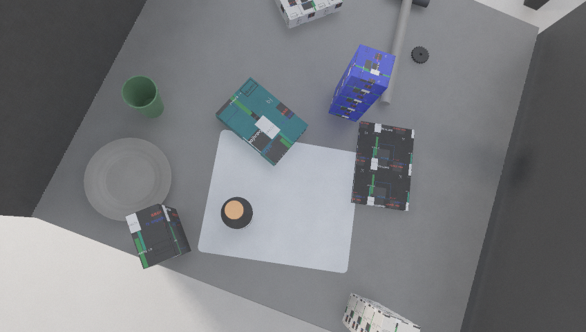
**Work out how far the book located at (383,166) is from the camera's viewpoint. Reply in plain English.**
The camera is 86.0cm from the book located at (383,166).

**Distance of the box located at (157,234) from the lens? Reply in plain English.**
I'd estimate 64.4cm.

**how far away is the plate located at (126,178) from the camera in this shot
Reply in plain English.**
About 80.2cm from the camera.

